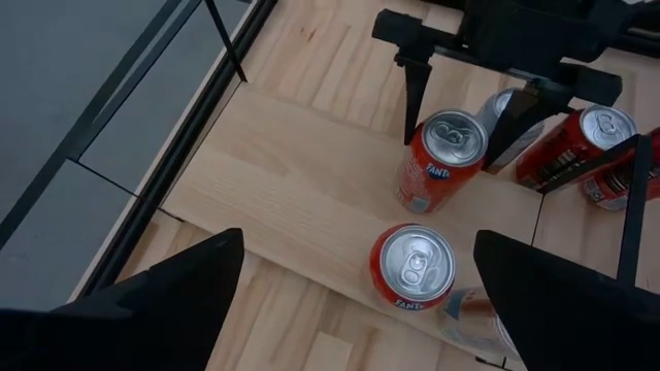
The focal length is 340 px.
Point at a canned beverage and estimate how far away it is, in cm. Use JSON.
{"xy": [410, 258], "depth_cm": 24.3}
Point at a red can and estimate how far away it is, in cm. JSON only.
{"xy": [596, 127], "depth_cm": 32.9}
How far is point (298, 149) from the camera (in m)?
0.416
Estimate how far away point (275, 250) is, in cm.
36.8
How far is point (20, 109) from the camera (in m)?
1.483
